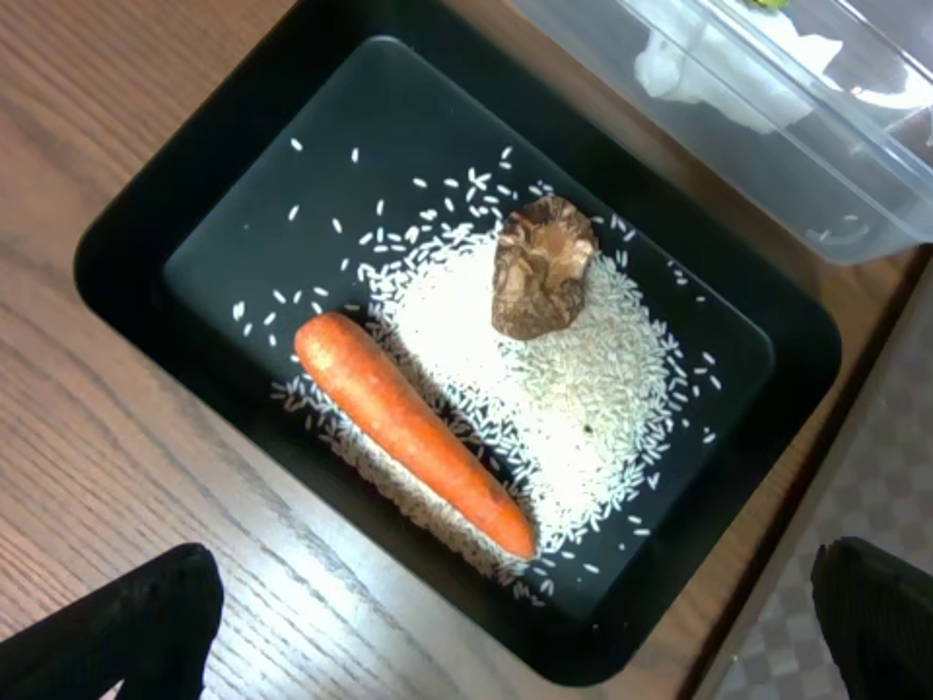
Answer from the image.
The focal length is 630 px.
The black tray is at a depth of 29.6 centimetres.
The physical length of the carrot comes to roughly 13.5 centimetres.
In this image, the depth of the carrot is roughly 25.3 centimetres.
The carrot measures 2.4 centimetres across.
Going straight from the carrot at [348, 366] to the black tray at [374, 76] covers 14.2 centimetres.
